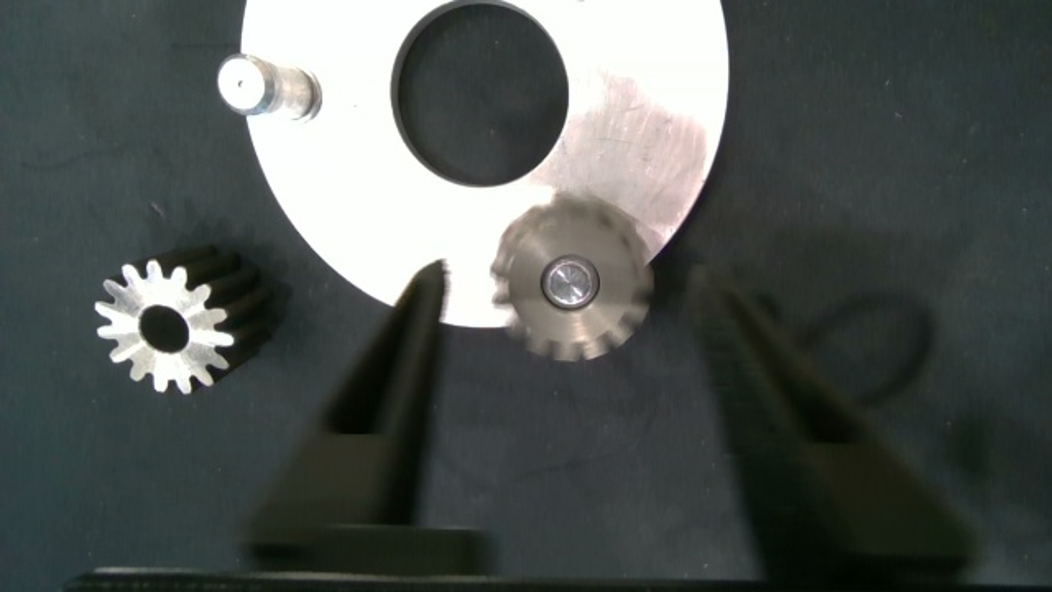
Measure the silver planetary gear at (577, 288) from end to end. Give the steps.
Real span ≈ 4.0 cm
Endpoints: (535, 207), (609, 348)
Span in the image = √((609 - 535)² + (348 - 207)²) = 159 px
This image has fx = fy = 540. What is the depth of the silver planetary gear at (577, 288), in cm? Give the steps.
Distance from the camera = focal length × real span / span in the image = 540 × 4.0 / 159 = 13.6 cm
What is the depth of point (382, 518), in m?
0.070
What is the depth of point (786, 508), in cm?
7.9
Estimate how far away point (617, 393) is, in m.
0.182
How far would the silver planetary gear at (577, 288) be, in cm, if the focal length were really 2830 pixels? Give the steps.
Distance from the camera = focal length × real span / span in the image = 2830 × 4.0 / 159 = 71.2 cm
